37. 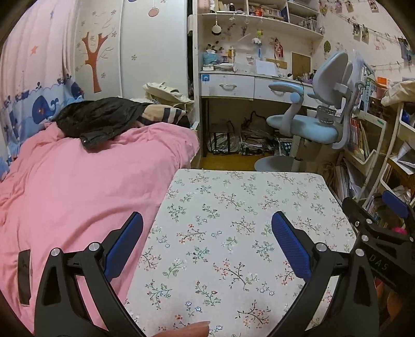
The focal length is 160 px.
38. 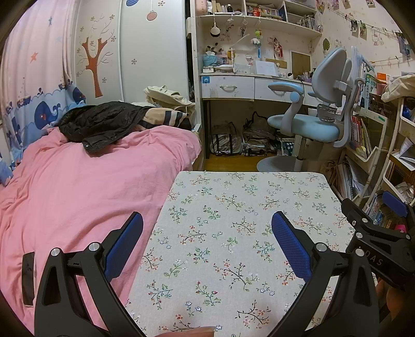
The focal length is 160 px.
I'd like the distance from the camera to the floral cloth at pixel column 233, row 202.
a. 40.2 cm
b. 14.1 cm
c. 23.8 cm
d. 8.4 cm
a

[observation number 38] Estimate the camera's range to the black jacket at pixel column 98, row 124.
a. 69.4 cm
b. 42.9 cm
a

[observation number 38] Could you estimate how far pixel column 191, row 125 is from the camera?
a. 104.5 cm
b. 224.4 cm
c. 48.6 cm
a

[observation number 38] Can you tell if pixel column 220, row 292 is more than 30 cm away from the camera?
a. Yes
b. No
b

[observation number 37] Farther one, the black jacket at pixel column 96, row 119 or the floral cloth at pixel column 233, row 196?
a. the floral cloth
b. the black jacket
b

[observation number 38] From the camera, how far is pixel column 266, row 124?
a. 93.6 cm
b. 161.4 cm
b

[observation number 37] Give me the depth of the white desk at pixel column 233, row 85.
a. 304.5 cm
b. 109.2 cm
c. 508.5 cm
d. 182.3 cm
b

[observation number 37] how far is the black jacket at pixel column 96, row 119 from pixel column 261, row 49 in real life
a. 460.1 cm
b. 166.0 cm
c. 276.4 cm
b

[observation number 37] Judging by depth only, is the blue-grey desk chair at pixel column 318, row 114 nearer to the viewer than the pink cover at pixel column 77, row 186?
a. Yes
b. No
b

